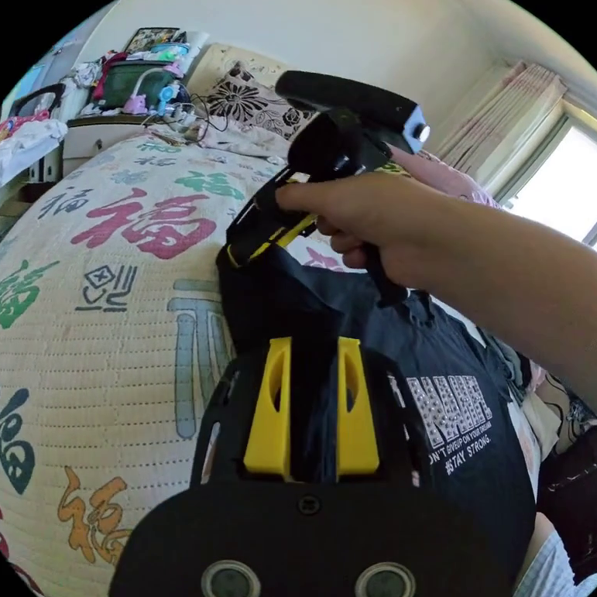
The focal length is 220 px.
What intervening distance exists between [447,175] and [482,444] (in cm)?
173.4

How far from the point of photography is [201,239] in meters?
0.370

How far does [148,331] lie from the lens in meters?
0.211

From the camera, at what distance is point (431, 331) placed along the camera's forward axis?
20.46 inches

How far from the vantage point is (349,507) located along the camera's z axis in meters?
0.037

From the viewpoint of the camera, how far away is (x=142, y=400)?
160 millimetres

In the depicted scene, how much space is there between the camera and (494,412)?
42.5 cm

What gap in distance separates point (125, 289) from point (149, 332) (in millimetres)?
80

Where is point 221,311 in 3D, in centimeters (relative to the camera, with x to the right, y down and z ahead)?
(-10.1, 1.5, 27.7)

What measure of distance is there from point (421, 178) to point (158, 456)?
2.025 m

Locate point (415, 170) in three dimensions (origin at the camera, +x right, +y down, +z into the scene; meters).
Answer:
(0.919, -1.090, 1.484)

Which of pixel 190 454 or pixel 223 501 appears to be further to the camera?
pixel 190 454

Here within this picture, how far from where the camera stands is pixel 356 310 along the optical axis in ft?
1.358

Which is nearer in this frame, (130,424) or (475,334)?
(130,424)

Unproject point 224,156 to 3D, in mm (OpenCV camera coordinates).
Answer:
(-360, -688, 911)

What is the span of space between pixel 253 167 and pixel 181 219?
71.6 centimetres

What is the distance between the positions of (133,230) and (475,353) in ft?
3.462

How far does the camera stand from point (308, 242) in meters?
0.540

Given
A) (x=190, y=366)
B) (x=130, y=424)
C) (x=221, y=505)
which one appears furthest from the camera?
(x=190, y=366)

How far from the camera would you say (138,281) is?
9.90 inches

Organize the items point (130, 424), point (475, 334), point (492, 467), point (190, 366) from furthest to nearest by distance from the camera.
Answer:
point (475, 334), point (492, 467), point (190, 366), point (130, 424)

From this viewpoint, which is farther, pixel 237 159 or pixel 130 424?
pixel 237 159

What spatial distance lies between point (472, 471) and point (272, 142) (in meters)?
1.814
